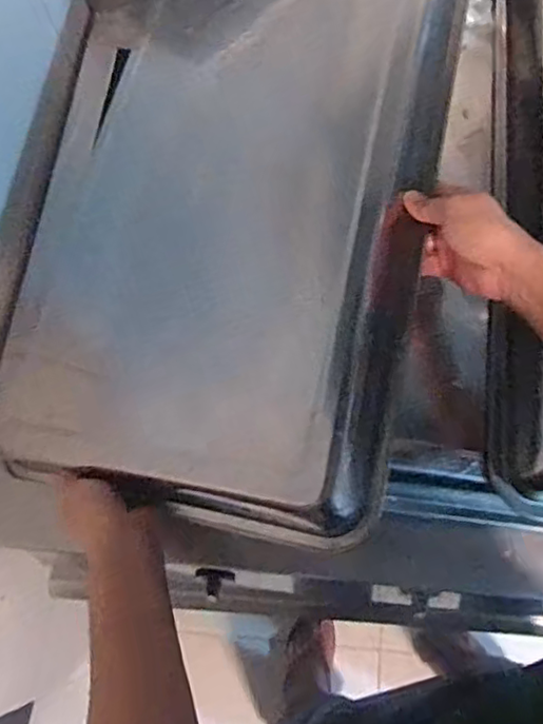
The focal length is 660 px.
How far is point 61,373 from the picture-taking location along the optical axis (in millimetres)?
612

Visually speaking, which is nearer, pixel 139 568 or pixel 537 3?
pixel 139 568

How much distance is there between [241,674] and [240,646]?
0.060 metres

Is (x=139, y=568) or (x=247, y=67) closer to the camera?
(x=139, y=568)

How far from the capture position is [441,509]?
1.804ft

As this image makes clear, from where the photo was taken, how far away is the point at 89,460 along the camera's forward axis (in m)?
0.577

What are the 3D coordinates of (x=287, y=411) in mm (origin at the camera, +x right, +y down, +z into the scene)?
(13, 35, 506)

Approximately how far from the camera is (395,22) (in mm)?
560

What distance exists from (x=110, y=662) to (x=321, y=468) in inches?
7.46

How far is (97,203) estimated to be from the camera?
67.2 centimetres

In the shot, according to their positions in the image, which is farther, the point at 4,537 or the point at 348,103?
the point at 4,537

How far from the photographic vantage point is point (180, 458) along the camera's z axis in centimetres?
53.7

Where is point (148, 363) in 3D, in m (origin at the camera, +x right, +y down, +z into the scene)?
(-0.103, -0.001, 0.572)

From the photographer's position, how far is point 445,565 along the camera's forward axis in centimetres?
63.1

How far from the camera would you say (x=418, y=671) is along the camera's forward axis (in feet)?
4.458

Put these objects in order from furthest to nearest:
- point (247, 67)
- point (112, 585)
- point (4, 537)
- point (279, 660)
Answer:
point (279, 660) → point (4, 537) → point (247, 67) → point (112, 585)

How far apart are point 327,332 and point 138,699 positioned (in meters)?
0.277

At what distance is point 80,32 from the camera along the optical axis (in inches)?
33.12

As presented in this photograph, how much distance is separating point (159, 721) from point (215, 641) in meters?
1.008

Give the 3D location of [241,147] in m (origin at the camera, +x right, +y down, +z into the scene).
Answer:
(-0.026, -0.196, 0.588)

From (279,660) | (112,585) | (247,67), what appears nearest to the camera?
(112,585)

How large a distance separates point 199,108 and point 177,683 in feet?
1.601

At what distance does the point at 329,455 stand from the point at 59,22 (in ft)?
2.177
